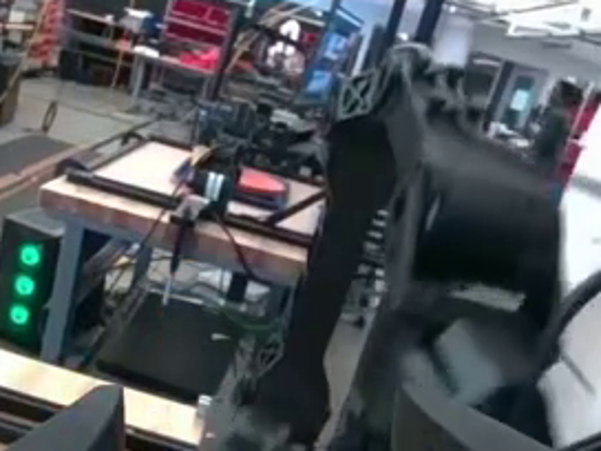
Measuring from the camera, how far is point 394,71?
0.525 m

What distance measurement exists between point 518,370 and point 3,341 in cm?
246.9

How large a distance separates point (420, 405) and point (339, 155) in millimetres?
465

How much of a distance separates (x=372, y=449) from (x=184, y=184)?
1.513 metres

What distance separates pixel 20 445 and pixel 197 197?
1.672 metres

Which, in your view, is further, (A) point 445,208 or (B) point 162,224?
(B) point 162,224

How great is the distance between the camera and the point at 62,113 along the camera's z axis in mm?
5490

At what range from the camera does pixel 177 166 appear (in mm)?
2102

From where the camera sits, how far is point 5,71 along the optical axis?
521.8 centimetres

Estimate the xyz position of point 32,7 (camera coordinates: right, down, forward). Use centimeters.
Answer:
(-200.3, -161.9, 525.7)

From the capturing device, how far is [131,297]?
8.165ft

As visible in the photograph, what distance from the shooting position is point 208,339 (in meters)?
2.384

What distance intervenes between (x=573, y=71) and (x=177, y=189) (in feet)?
13.732

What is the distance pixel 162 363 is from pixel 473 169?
1.902 metres

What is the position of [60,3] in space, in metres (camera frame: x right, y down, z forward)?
(-1.789, -1.647, 5.282)

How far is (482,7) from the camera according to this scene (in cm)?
525.6

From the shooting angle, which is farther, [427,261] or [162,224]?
[162,224]

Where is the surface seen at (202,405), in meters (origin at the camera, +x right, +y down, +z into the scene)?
(-0.116, 0.212, 0.820)

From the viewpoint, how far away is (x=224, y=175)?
1.692 meters

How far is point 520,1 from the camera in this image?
5212mm

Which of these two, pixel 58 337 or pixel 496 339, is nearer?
pixel 496 339
